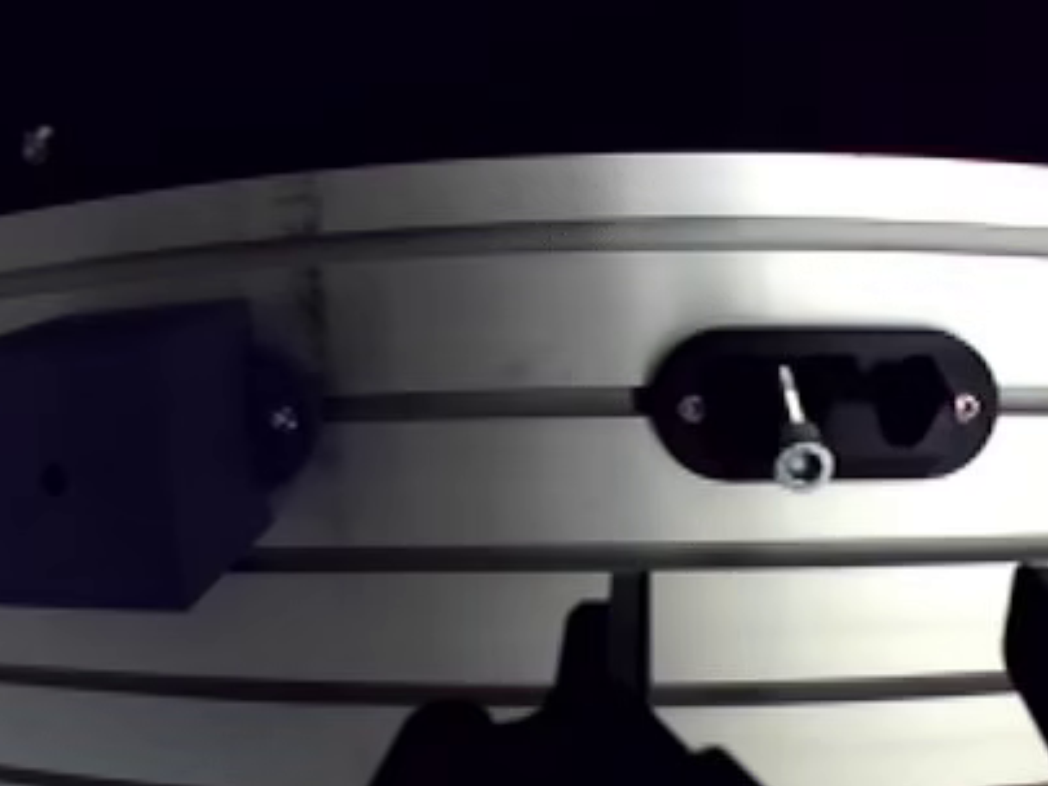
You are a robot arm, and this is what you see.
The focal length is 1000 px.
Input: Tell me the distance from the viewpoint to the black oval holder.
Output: 29.1 cm
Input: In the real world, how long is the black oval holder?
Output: 10.9 cm
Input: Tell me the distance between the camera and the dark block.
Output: 23.2 cm
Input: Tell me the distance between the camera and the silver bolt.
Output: 25.1 cm
